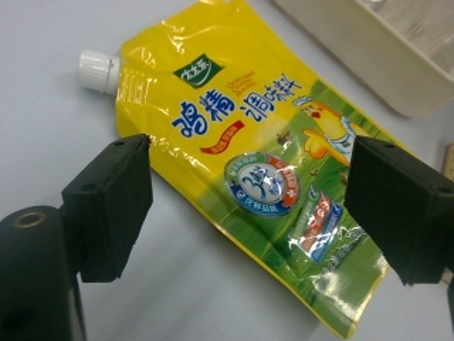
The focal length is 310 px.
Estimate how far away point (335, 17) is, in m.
0.234
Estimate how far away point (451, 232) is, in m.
0.074
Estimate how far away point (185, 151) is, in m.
0.164
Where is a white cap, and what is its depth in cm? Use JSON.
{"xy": [98, 66], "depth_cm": 16.0}
